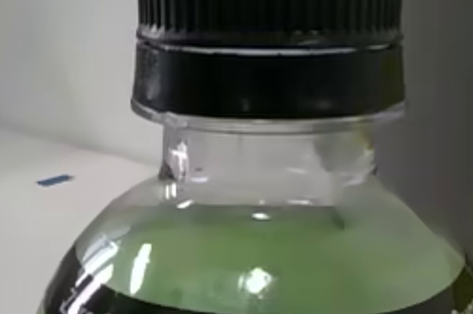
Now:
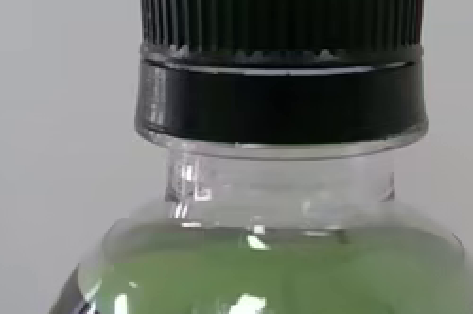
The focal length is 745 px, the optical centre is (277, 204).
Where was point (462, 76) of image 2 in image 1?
out of view
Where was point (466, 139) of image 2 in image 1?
out of view
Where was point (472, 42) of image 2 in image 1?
out of view
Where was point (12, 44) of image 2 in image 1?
out of view
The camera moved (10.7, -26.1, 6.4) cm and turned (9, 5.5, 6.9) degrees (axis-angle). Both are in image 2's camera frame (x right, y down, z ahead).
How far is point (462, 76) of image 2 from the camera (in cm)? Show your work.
Same point in image 1: out of view, so can't triangulate
Depth ≈ 37.2 cm
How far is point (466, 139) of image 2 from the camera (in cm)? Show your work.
Same point in image 1: out of view, so can't triangulate
Depth ≈ 37.6 cm
